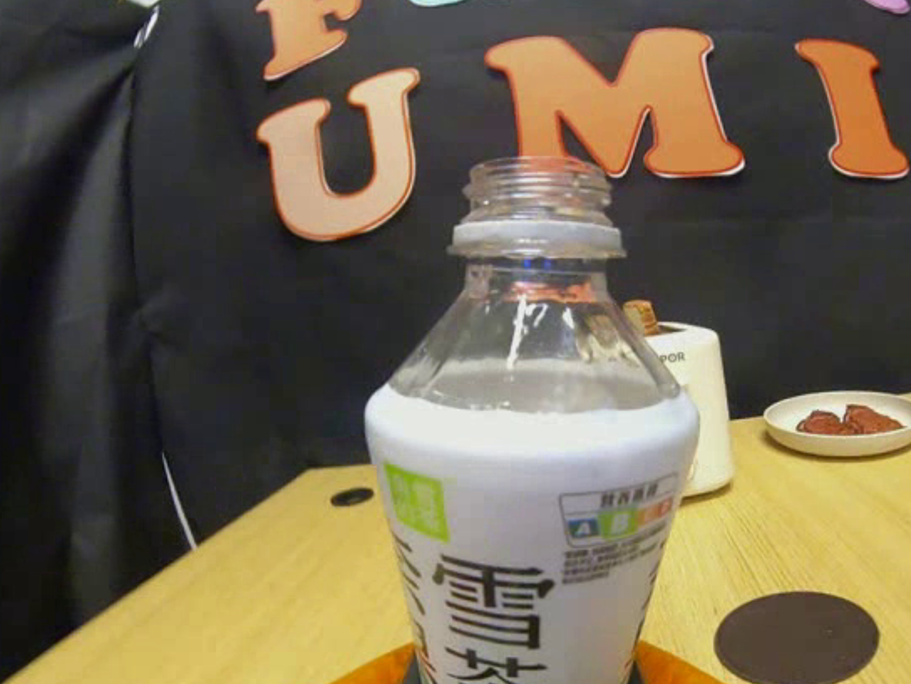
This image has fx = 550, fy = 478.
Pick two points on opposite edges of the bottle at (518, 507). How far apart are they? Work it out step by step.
Actual size ≈ 5.1 cm
Edge pixels: (390, 533), (689, 473)
Size in pixels = √((689 − 390)² + (533 − 473)²) = 305 px
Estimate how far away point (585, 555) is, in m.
0.082
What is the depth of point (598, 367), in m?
0.084
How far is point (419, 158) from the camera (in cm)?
68.6
